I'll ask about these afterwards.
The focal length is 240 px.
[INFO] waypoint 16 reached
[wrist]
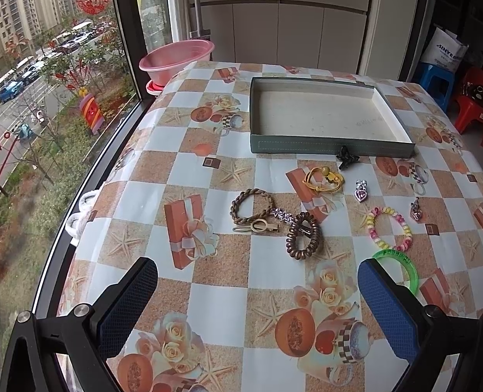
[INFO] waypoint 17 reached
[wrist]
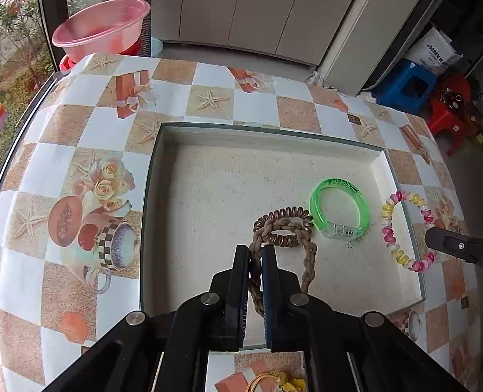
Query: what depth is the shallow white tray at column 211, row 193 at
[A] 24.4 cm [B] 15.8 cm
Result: A
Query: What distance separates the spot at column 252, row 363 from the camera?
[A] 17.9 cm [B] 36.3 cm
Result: A
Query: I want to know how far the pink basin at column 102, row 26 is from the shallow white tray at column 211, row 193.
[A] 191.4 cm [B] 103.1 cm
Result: B
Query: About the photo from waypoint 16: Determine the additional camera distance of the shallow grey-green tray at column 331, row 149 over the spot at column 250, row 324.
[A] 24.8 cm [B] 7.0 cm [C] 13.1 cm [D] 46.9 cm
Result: C
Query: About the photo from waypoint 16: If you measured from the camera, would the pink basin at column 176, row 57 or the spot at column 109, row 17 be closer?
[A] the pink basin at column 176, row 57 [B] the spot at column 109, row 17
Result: B
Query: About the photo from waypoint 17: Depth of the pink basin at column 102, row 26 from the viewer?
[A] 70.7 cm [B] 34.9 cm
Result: A
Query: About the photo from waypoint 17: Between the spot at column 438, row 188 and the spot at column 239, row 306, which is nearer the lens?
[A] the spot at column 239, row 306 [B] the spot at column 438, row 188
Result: A
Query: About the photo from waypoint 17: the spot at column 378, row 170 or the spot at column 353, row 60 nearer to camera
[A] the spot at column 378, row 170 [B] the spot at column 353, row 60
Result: A
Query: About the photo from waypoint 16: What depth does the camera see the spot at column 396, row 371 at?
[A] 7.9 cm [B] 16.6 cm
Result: B
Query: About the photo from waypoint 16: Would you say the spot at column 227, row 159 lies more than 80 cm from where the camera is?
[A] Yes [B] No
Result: B
